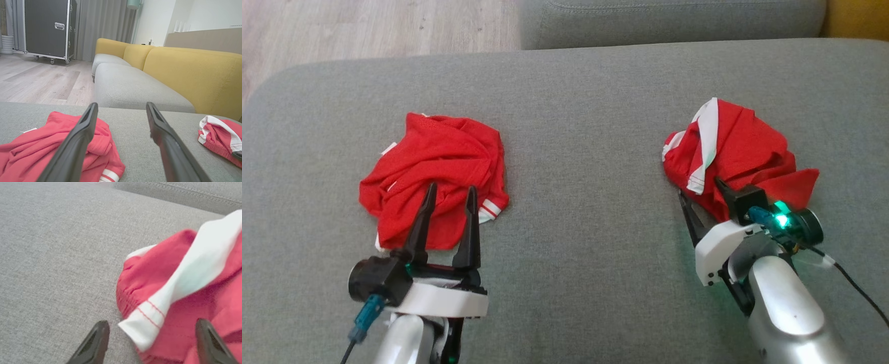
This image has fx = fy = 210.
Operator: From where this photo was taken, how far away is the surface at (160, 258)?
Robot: 14.4 centimetres
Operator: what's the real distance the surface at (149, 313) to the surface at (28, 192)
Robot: 25.8 centimetres
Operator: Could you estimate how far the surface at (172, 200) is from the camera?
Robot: 45.6 centimetres
